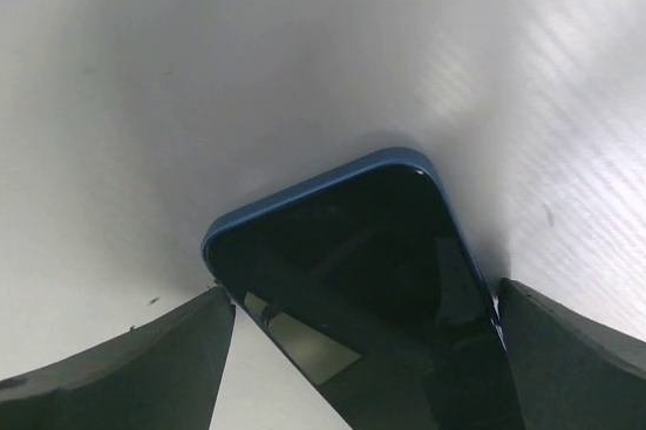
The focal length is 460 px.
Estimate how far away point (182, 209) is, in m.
0.132
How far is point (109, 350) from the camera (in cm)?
9.1
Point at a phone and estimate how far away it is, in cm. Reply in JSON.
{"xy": [349, 265], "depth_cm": 13.4}
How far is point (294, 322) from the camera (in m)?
0.148
